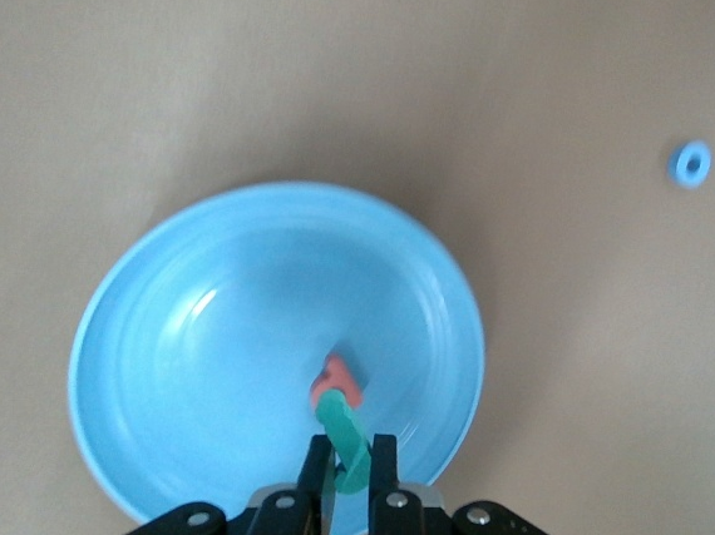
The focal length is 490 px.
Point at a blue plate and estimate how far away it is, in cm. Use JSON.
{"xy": [210, 330], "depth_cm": 24.1}
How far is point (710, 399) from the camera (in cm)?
34.9
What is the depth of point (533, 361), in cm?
30.1
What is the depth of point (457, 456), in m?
0.303
